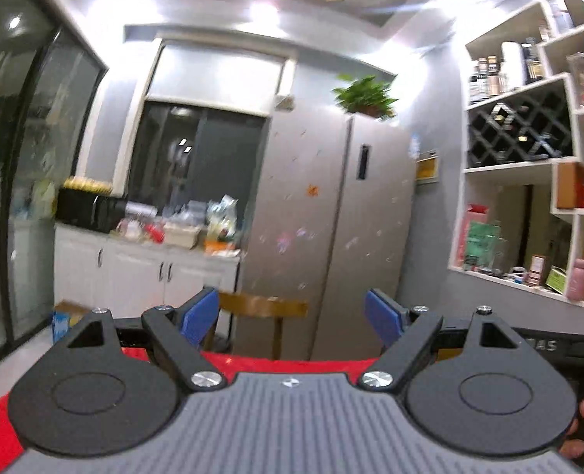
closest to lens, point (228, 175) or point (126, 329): point (126, 329)
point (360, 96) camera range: 5 feet
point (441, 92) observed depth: 5 feet
